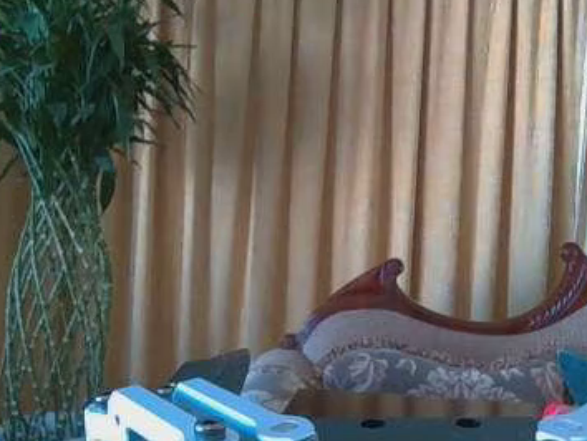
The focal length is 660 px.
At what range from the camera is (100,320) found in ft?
6.89

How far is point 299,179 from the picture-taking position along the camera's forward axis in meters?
2.65

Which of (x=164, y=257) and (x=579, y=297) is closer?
(x=579, y=297)

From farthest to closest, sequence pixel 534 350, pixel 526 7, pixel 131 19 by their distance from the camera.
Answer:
pixel 526 7 > pixel 131 19 > pixel 534 350

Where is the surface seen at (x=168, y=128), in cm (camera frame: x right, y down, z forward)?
(-50.0, -37.5, 272.5)

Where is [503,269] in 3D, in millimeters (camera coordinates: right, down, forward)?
(834, 195, 2521)

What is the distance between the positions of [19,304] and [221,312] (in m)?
0.90

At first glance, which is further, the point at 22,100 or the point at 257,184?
the point at 257,184

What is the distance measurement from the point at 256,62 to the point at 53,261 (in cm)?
112.8

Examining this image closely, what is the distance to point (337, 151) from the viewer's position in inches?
103.31

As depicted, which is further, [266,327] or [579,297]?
[266,327]

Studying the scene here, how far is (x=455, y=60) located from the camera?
250.6 centimetres

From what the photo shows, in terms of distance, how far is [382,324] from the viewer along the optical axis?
6.508 ft

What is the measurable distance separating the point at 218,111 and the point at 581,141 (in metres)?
1.45

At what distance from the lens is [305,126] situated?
8.649 feet

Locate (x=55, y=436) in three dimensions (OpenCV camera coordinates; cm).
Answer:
(-70.6, 65.0, 205.8)

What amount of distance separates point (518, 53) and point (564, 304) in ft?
3.47

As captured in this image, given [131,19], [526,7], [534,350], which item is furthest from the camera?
[526,7]

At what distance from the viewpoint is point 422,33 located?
2.53 meters

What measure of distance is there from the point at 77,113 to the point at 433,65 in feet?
4.40

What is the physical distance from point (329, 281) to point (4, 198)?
137.4cm

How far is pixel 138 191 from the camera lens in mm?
2741

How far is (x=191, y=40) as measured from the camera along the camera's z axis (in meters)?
2.70
